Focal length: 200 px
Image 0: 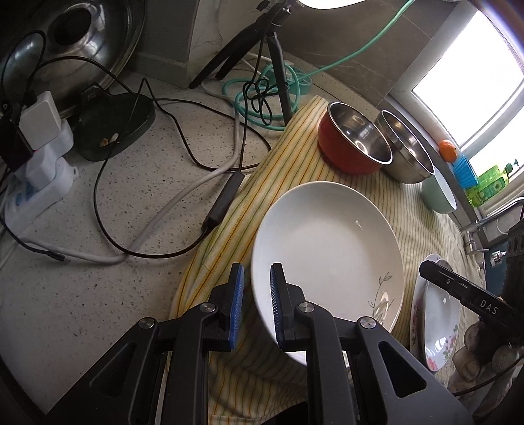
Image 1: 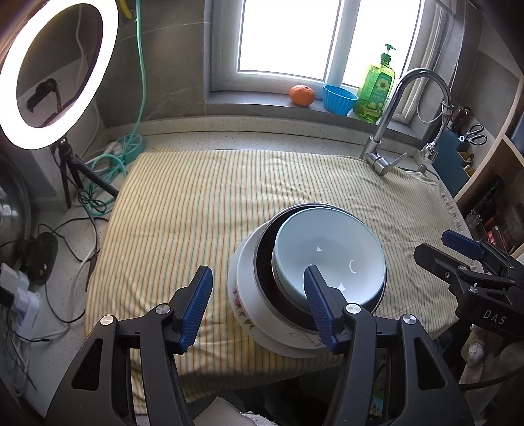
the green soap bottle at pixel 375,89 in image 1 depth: 0.44 m.
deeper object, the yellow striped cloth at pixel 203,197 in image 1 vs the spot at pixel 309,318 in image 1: The yellow striped cloth at pixel 203,197 in image 1.
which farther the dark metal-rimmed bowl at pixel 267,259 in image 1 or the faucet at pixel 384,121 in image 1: The faucet.
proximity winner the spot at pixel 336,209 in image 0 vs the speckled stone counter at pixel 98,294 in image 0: The speckled stone counter at pixel 98,294 in image 0.
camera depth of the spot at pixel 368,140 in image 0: 0.25 m.
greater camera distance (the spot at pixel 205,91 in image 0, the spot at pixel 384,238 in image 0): The spot at pixel 205,91 in image 0.
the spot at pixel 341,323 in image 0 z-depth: 0.07 m.
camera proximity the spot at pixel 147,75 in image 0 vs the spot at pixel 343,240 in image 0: The spot at pixel 343,240 in image 0.
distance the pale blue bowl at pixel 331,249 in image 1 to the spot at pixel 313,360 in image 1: 0.16 m.
